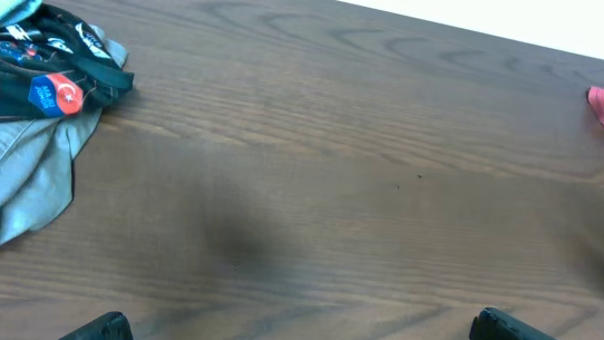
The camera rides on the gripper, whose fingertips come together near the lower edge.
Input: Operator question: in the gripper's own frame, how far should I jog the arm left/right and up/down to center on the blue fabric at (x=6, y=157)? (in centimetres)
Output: left: 23.3 centimetres, down: 2.1 centimetres
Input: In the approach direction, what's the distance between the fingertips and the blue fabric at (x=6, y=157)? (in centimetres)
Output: 19.6 centimetres
